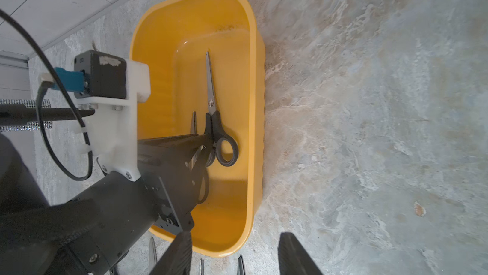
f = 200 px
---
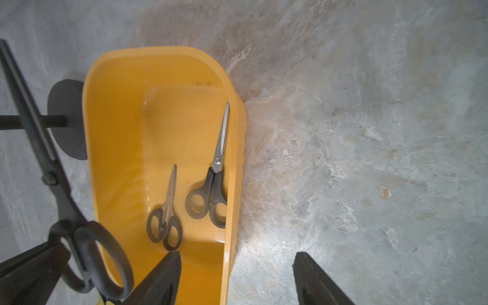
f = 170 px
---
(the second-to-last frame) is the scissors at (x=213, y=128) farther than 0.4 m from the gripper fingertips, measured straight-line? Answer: No.
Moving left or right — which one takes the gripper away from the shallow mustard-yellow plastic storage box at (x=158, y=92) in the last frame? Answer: Right.
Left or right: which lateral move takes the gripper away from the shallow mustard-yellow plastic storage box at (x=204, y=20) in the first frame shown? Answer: Right.
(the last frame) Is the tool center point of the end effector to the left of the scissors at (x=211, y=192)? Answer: No.
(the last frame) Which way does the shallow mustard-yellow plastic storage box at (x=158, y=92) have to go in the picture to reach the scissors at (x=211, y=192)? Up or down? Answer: Down.
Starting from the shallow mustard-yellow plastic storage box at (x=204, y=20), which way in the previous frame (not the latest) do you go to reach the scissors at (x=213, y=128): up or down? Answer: Down.
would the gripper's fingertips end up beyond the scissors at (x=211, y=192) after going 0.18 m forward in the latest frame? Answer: Yes.
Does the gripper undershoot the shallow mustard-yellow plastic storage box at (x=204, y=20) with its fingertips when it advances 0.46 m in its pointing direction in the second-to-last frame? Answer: No.
